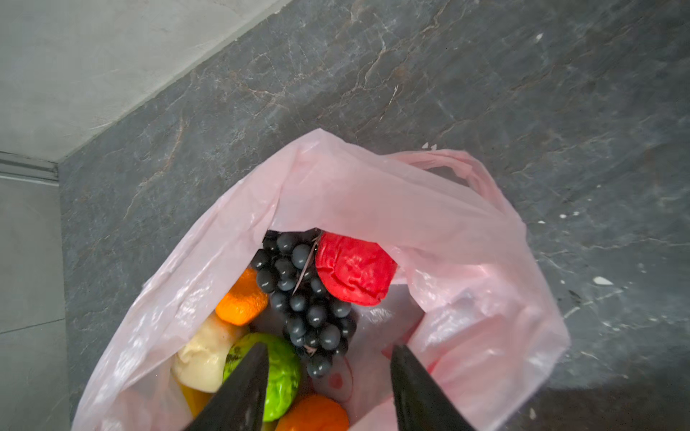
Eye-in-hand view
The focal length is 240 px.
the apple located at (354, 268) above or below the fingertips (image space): above
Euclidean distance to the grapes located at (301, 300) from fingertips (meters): 0.117
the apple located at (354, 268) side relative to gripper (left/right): right
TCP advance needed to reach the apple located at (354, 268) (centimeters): 7.6
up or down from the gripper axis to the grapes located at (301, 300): down
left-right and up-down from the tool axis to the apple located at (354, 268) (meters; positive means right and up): (0.019, -0.021)
